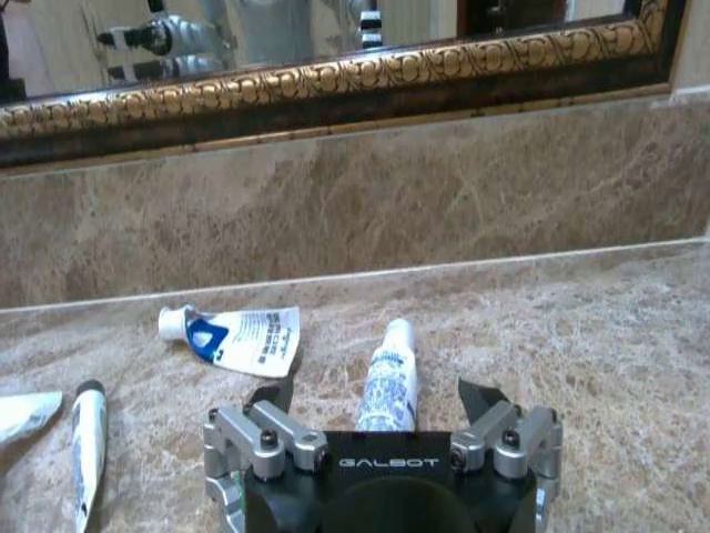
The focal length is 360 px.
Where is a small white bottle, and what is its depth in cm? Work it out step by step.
Location: (387, 384)
Edges: (368, 373), (417, 376)
Span in pixels = √((417 - 368)² + (376 - 373)²) = 49 px
True span ≈ 3.6 cm
Distance = focal length · true span / span in pixels = 360 · 3.6 / 49 = 26.4 cm
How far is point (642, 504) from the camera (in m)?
0.201
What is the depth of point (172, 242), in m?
0.419
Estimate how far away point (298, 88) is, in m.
0.349
